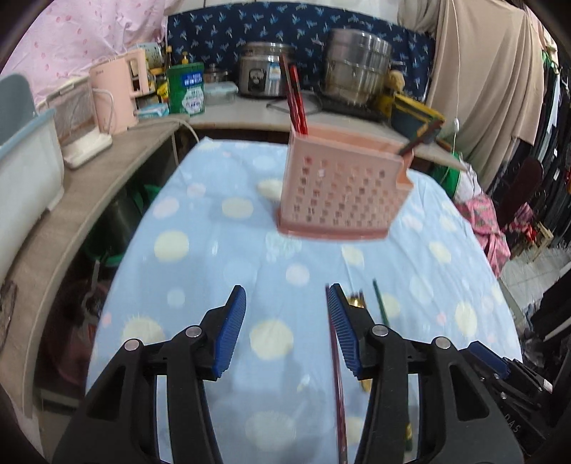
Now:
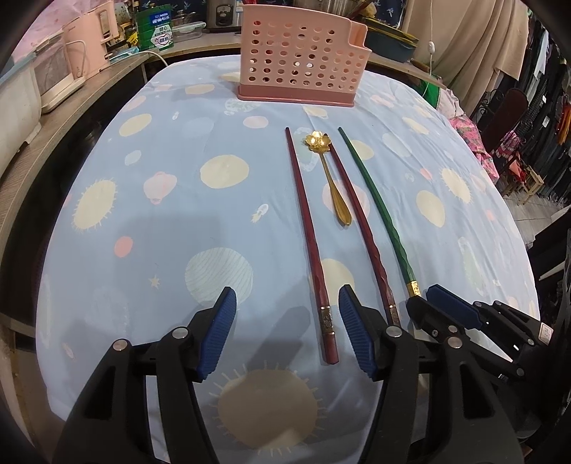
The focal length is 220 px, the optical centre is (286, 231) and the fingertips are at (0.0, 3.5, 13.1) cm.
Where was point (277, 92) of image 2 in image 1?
[318, 230]
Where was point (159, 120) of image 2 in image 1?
[197, 250]
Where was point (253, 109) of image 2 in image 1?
[294, 253]
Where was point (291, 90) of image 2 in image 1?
[331, 229]
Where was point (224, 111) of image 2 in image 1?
[266, 255]
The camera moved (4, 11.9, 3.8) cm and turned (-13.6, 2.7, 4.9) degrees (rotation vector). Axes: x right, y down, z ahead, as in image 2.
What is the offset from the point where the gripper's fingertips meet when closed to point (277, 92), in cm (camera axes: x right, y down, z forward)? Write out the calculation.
Same point in image 1: (318, 230)
Lens distortion: too large to triangulate
Depth by eye ≈ 26.6 cm
Right of the camera ≈ -1.2 cm
Down from the camera ≈ -19.6 cm
Offset = (right, down, depth) - fingertips = (-1.2, -19.6, 26.6) - (0.0, 3.5, 13.1) = (-1.2, -23.1, 13.5) cm
Between the fingers? no
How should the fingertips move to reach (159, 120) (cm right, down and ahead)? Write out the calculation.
Same point in image 1: (197, 250)
Lens distortion: too large to triangulate
Depth by eye ≈ 23.0 cm
Right of the camera ≈ -16.9 cm
Down from the camera ≈ -14.8 cm
Offset = (right, down, depth) - fingertips = (-16.9, -14.8, 23.0) - (0.0, 3.5, 13.1) = (-16.9, -18.3, 9.9) cm
Between the fingers? no
